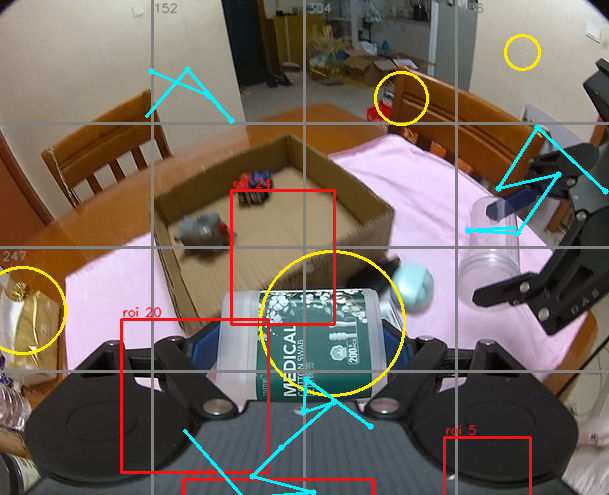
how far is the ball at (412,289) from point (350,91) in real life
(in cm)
Roughly 298.5 centimeters
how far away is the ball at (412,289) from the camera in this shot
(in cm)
Roughly 29.9 centimeters
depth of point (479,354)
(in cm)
Roughly 7.8 centimeters
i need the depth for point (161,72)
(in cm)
Roughly 143.1 centimeters
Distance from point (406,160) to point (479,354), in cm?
Roughly 47.0 centimeters
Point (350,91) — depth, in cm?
Roughly 264.5 centimeters
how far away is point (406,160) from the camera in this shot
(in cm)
Roughly 47.8 centimeters
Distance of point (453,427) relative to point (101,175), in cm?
Roughly 209.8 centimeters
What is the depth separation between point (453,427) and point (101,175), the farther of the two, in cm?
Roughly 146.5 centimeters
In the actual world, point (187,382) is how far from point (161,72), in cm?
Roughly 206.6 centimeters
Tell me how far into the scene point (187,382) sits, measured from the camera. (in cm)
Roughly 6.8 centimeters
